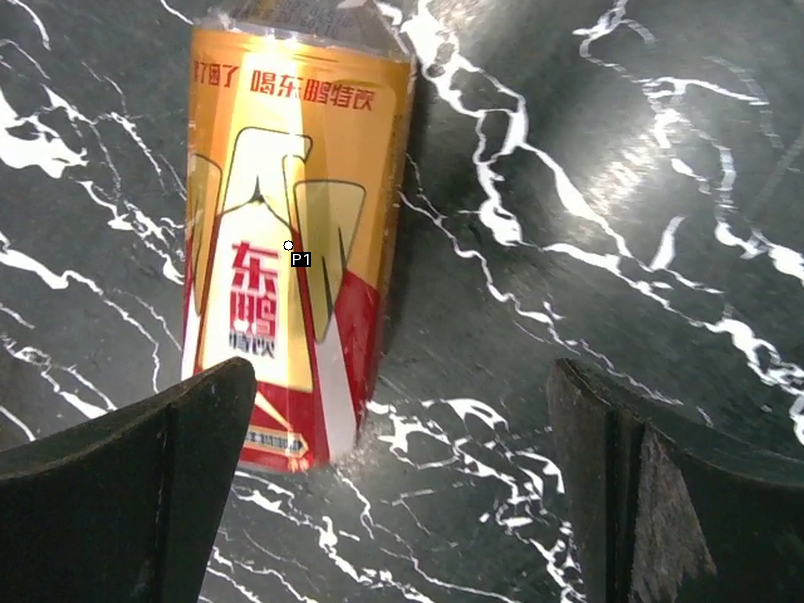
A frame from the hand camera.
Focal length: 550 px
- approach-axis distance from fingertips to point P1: 3.1 cm
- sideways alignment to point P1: Left 3.1 cm
